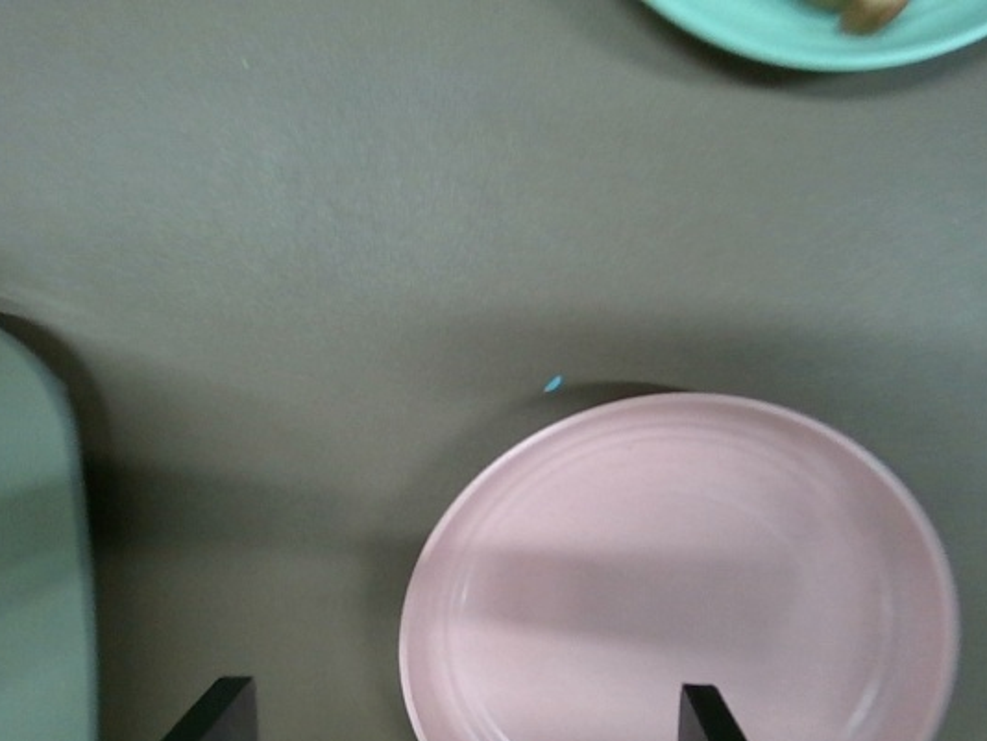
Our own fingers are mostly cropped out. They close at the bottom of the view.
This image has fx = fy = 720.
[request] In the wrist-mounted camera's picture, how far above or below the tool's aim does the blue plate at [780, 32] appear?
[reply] Up: 18.7 cm
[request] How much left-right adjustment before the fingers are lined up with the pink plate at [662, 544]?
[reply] Right: 6.6 cm
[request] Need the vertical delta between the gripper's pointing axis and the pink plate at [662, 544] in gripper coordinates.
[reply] Up: 1.8 cm
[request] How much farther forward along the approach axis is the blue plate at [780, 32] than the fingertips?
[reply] Approximately 7.3 cm
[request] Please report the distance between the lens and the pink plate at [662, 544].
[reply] Approximately 27.0 cm
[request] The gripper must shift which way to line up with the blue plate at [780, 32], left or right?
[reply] Right
